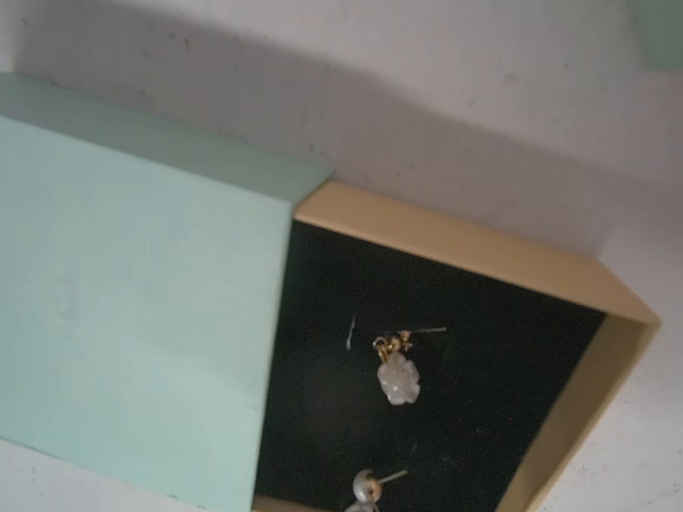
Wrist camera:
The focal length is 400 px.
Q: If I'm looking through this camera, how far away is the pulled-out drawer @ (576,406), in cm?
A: 9.6 centimetres.
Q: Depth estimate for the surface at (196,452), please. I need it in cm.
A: 10.5 centimetres.
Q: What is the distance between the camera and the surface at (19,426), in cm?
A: 11.0 centimetres.
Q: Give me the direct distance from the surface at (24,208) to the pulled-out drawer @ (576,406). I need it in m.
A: 0.133 metres.
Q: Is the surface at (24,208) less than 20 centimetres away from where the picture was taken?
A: Yes.
